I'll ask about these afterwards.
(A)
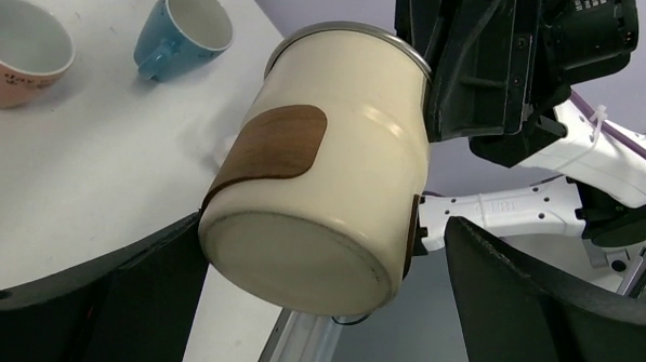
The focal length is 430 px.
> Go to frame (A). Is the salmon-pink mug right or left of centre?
Left.
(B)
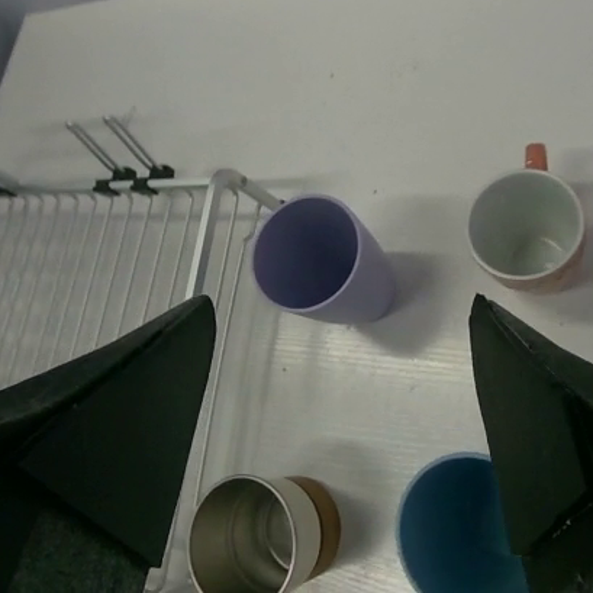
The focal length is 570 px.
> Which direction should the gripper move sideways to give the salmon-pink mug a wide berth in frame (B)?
Left.
